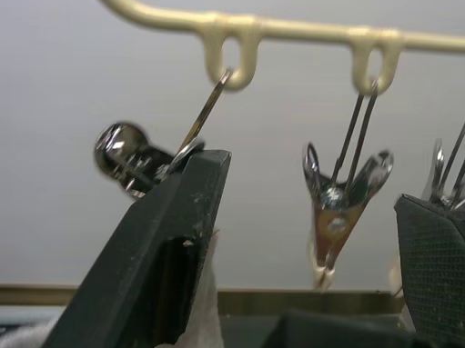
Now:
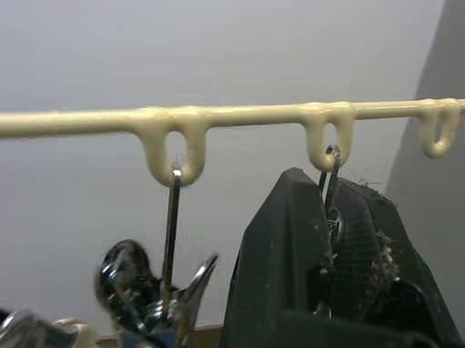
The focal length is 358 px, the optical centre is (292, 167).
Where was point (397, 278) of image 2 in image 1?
on the gripper
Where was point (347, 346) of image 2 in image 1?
on the gripper
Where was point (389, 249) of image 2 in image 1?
on the gripper
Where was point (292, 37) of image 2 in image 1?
out of view
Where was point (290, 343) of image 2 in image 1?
on the gripper
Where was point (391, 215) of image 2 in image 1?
on the gripper
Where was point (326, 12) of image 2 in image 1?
out of view
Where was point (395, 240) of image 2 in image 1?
on the gripper
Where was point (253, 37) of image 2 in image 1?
out of view
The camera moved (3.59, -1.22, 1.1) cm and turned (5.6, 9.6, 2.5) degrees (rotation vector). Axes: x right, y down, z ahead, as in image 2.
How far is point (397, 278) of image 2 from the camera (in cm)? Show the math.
Same point in image 1: it moves with the camera, so can't triangulate
Estimated depth ≈ 6.4 cm
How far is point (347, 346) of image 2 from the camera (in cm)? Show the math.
Same point in image 1: it moves with the camera, so can't triangulate
Estimated depth ≈ 4.8 cm
